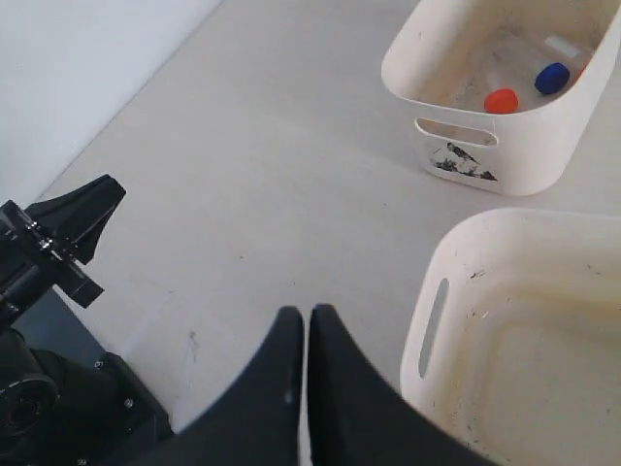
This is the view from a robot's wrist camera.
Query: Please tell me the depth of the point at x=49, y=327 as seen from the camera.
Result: 67.8 centimetres.
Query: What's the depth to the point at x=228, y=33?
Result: 91.8 centimetres.
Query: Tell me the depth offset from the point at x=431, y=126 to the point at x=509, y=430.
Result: -9.7 centimetres.
